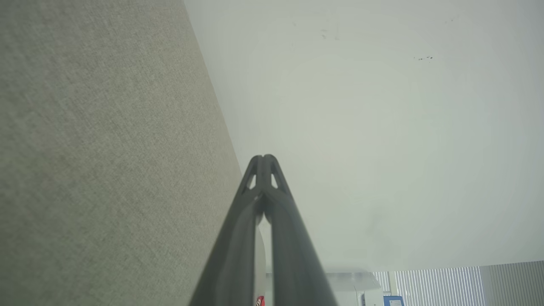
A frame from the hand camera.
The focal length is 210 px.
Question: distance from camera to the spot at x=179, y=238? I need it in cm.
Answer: Depth: 23.0 cm.

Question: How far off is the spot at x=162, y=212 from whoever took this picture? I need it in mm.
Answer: The depth is 208 mm.

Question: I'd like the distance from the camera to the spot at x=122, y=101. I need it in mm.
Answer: The spot at x=122, y=101 sits about 175 mm away.

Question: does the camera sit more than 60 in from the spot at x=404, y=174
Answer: no

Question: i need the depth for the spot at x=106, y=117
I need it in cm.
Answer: Close to 16.0 cm.

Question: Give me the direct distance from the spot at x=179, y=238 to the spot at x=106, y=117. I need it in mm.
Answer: Somewhere around 147 mm.

